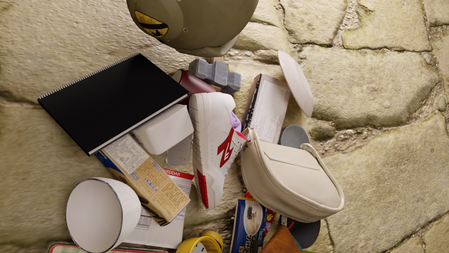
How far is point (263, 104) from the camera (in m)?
0.749
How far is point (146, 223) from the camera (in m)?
0.584
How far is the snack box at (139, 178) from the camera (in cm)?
56.0
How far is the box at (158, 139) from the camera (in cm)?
60.6
